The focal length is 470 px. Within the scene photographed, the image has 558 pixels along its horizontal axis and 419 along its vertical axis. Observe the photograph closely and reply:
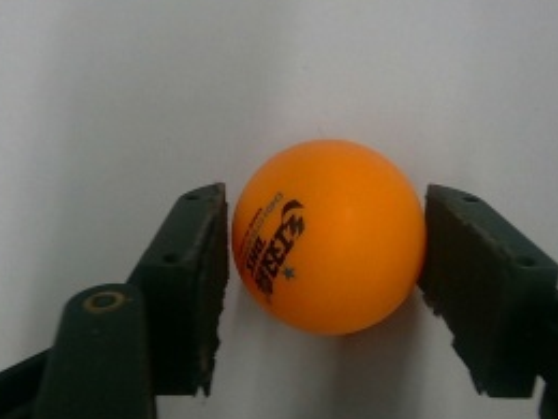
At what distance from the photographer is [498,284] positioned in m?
0.068

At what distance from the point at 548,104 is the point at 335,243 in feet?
0.273

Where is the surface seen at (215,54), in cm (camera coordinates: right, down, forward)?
(-1.8, -4.4, 13.1)

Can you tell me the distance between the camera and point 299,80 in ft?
0.420

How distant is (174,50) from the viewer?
133 mm

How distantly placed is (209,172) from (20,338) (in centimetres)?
7.1

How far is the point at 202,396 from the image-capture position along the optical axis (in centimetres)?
12.6

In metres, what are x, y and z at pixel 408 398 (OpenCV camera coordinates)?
(0.033, 0.048, 0.120)

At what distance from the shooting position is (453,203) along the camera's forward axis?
3.44 inches

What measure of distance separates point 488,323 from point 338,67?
81 millimetres

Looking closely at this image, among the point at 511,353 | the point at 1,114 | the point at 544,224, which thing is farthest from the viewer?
the point at 1,114

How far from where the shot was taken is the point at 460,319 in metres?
0.080

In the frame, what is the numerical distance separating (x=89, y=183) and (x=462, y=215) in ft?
0.333

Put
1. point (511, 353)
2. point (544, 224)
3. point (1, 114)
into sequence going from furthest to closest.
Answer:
point (1, 114)
point (544, 224)
point (511, 353)

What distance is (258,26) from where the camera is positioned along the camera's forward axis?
0.130 metres

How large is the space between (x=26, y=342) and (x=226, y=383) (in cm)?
5.8

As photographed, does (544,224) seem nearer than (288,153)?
No

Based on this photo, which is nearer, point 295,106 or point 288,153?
point 288,153

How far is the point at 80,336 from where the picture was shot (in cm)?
6.0

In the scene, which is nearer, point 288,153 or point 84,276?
point 288,153

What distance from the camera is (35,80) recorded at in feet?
0.452

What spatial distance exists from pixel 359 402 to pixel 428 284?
45mm

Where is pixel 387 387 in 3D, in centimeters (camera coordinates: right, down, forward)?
(2.8, 4.6, 12.0)
